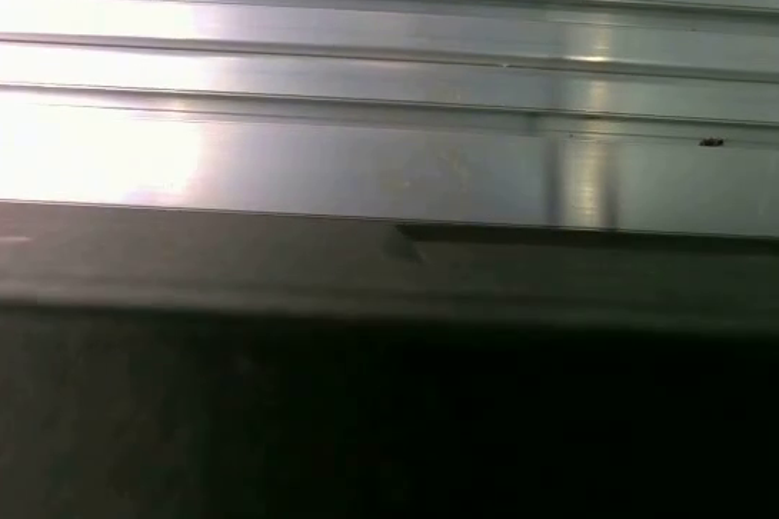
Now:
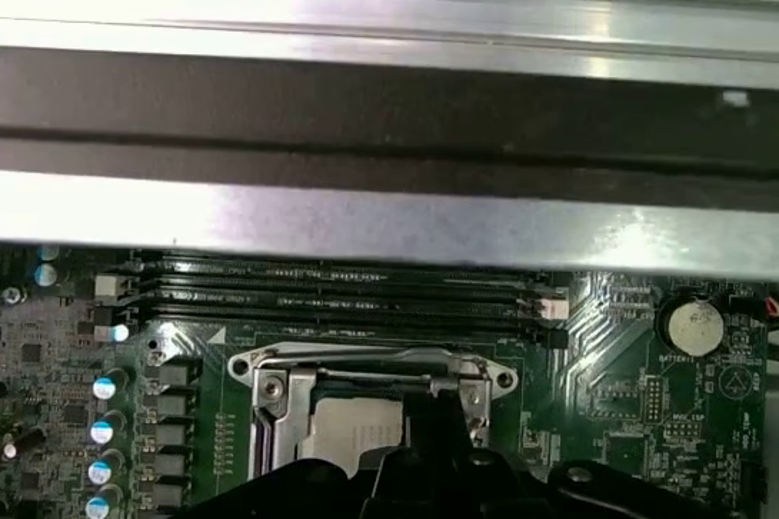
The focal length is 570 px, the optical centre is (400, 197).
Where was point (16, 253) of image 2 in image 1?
out of view
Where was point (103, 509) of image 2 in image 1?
out of view
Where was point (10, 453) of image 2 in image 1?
out of view
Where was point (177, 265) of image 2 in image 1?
hidden
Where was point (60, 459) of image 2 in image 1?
out of view
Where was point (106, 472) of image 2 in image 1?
out of view
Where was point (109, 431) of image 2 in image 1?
out of view
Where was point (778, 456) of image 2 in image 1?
out of view
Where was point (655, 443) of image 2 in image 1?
out of view
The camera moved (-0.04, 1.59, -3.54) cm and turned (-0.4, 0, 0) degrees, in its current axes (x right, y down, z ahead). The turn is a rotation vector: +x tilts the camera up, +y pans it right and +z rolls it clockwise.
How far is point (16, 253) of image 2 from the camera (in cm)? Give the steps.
Same point in image 1: out of view, so can't triangulate
Depth ≈ 20.0 cm
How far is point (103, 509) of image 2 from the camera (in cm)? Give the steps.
Same point in image 1: out of view, so can't triangulate
Depth ≈ 19.0 cm
